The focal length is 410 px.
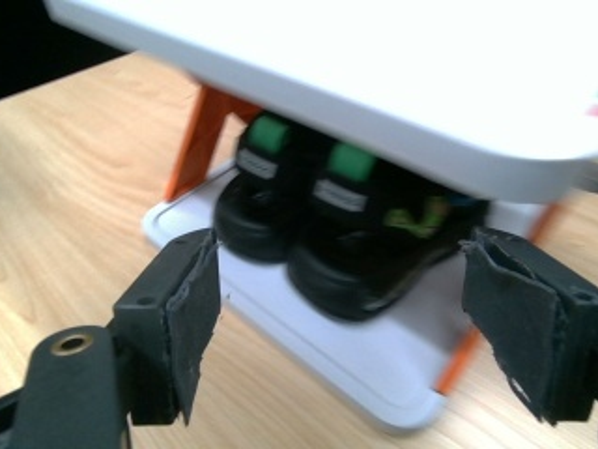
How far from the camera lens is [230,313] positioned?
0.26m

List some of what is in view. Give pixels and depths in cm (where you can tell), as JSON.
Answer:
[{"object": "white top plate", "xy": [380, 77]}, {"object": "shoes", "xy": [314, 225], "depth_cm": 25.7}]

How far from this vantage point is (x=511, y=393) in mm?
222

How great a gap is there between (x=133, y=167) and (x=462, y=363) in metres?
0.31

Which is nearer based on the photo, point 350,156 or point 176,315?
point 176,315

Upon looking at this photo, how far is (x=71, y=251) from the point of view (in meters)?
0.30

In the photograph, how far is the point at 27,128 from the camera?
0.43m

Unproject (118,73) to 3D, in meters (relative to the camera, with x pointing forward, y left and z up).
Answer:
(0.512, 0.226, 0.189)

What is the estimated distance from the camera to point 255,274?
10.68 inches

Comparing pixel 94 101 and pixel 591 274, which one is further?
pixel 94 101

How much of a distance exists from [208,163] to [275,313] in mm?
145

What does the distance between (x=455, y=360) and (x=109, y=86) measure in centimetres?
47.5

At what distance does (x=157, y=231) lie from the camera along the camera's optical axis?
0.30 meters

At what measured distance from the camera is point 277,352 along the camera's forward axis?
0.794 ft

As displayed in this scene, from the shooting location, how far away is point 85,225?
32.2cm

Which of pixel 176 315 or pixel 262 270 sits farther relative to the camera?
pixel 262 270

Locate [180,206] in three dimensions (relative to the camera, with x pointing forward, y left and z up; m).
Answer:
(0.320, 0.093, 0.014)

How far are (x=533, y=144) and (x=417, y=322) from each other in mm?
175
